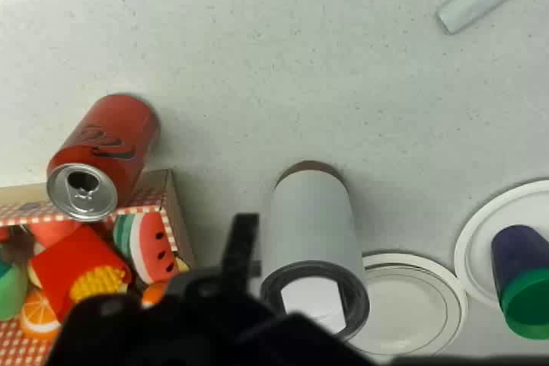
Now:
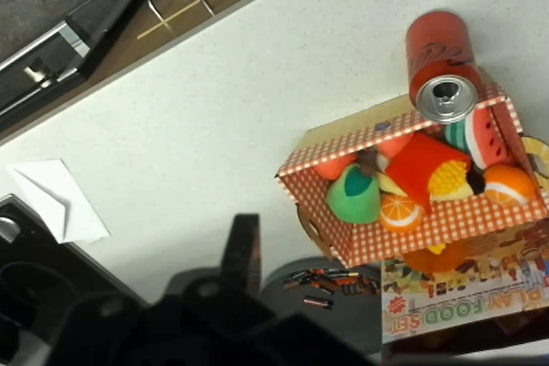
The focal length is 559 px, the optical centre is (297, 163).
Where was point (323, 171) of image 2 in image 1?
out of view
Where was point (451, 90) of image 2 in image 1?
[91, 184]
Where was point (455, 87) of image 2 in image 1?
[95, 181]
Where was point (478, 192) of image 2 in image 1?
hidden
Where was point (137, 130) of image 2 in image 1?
out of view
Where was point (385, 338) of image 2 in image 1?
out of view
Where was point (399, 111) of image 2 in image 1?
hidden
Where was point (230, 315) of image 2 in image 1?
on the gripper
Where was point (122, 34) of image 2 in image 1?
out of view
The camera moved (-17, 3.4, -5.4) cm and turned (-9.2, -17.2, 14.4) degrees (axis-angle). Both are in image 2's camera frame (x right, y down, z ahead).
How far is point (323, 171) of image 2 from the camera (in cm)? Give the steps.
Match in image 1: out of view, so can't triangulate
Depth by eye: about 69.1 cm
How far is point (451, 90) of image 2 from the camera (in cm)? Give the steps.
Match in image 1: (91, 184)
Lens distortion: small
Corrected for the turn = (91, 184) rotated by (9.2, 17.2, -14.4) degrees = (266, 123)
Shift in x = 266 - 451 = -185 px
Pixels from centre = 266 - 297 = -31 px
Depth = (focal length * move right - pixels from centre * move ahead) / shift = (559 * (-17) - (-31) * (-5.4)) / (-185) = (-9503 - 167.4) / (-185) = -9670.4 / (-185) = 52.3 cm
